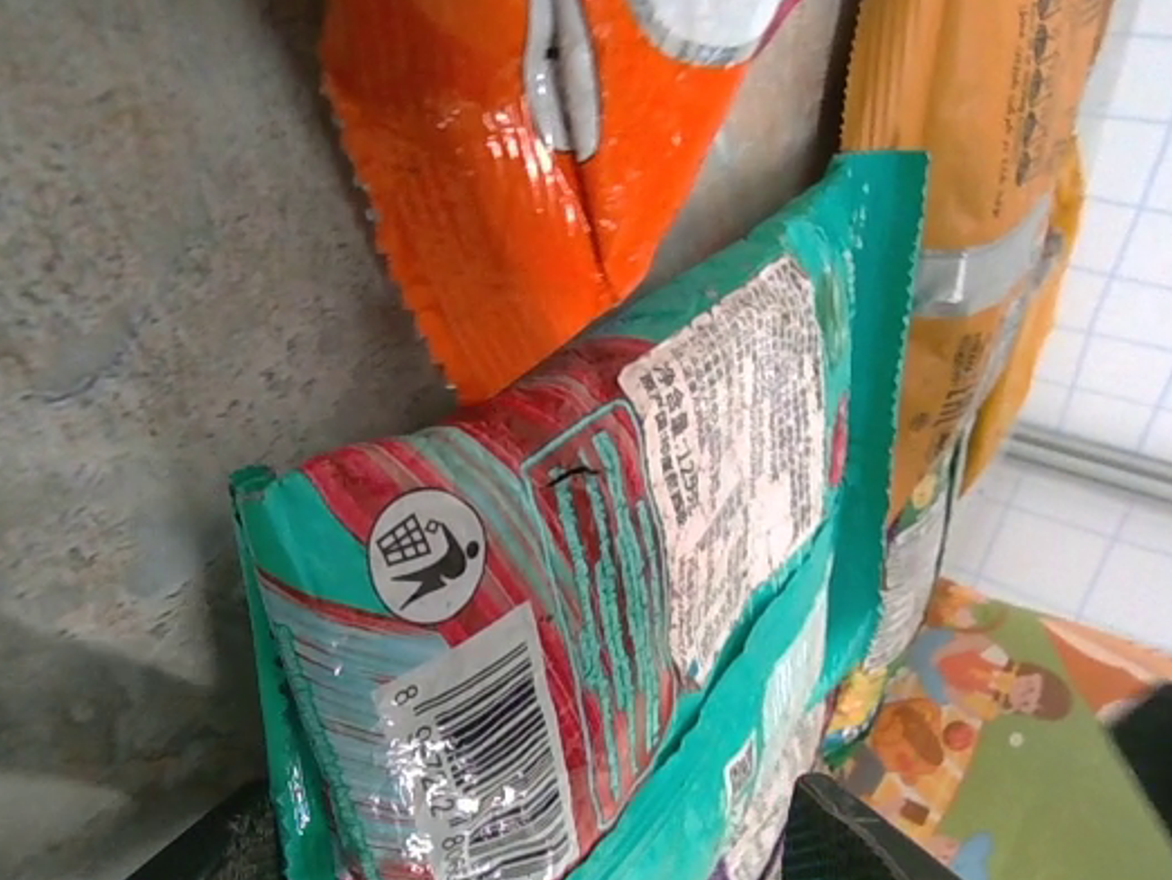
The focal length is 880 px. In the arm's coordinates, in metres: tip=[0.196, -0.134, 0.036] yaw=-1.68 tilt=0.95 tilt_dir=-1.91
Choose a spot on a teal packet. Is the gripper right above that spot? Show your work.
Teal packet: pixel (551, 613)
Going straight down, the gripper lands at: (537, 821)
Offset right in the image ≈ 0.009 m
Offset up in the image ≈ 0.022 m
Image right, in the arm's axes = (cos(yaw), sin(yaw)) = (cos(-1.68), sin(-1.68)) = (-0.109, -0.994)
Image up, in the arm's axes = (-sin(yaw), cos(yaw)) = (0.994, -0.109)
Move = offset right × image right + offset up × image up = 0.009 × (-0.109, -0.994) + 0.022 × (0.994, -0.109) = (0.021, -0.011) m
New position = tip + move = (0.196, -0.134) + (0.021, -0.011) = (0.217, -0.145) m
Length of the move = √(0.021² + (-0.011)²) = 0.024 m
Lined up (within 0.02 m)? 0.024 ≥ 0.02, so no
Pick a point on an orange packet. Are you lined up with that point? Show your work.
Orange packet: pixel (968, 63)
Going straight down, the gripper lands at: (537, 821)
Offset right in the image ≈ 0.138 m
Offset up in the image ≈ 0.052 m
Image right, in the arm's axes = (cos(yaw), sin(yaw)) = (cos(-1.68), sin(-1.68)) = (-0.109, -0.994)
Image up, in the arm's axes = (-sin(yaw), cos(yaw)) = (0.994, -0.109)
Move = offset right × image right + offset up × image up = 0.138 × (-0.109, -0.994) + 0.052 × (0.994, -0.109) = (0.037, -0.143) m
New position = tip + move = (0.196, -0.134) + (0.037, -0.143) = (0.233, -0.277) m
Length of the move = √(0.037² + (-0.143)²) = 0.148 m
Lined up (within 0.02 m)? 0.148 ≥ 0.02, so no
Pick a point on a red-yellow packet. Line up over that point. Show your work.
Red-yellow packet: pixel (530, 120)
Going straight down, the gripper lands at: (537, 821)
Offset right in the image ≈ 0.022 m
Offset up in the image ≈ 0.065 m
Image right, in the arm's axes = (cos(yaw), sin(yaw)) = (cos(-1.68), sin(-1.68)) = (-0.109, -0.994)
Image up, in the arm's axes = (-sin(yaw), cos(yaw)) = (0.994, -0.109)
Move = offset right × image right + offset up × image up = 0.022 × (-0.109, -0.994) + 0.065 × (0.994, -0.109) = (0.062, -0.029) m
New position = tip + move = (0.196, -0.134) + (0.062, -0.029) = (0.258, -0.163) m
Length of the move = √(0.062² + (-0.029)²) = 0.068 m
Lined up to begin with (within 0.02 m)? 0.068 ≥ 0.02, so no
